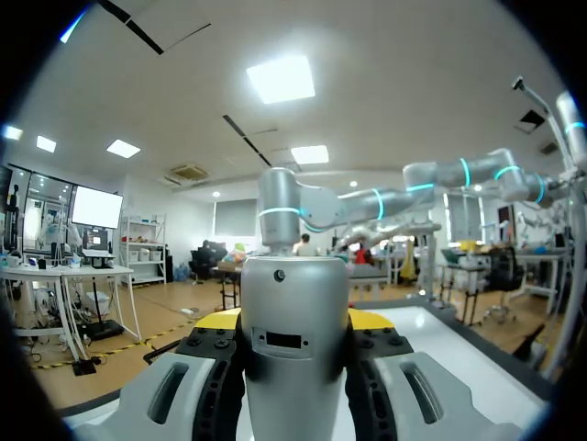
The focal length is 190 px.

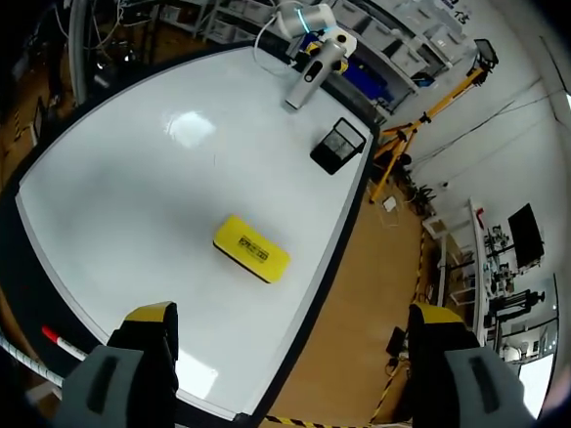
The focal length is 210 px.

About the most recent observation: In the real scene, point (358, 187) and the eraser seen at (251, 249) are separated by 34 cm, point to point.
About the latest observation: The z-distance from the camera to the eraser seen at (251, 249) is 28 cm.
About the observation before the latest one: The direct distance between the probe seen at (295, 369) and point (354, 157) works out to 377 cm.
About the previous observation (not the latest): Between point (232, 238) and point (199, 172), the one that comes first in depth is point (199, 172).
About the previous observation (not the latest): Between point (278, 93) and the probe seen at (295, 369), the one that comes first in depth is the probe seen at (295, 369).
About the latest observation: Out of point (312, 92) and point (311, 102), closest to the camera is point (312, 92).
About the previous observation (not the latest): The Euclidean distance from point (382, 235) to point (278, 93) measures 177 cm.
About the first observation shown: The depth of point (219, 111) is 199 cm.
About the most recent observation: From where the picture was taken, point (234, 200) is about 33 cm away.
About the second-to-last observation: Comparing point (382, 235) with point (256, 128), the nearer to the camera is point (382, 235).
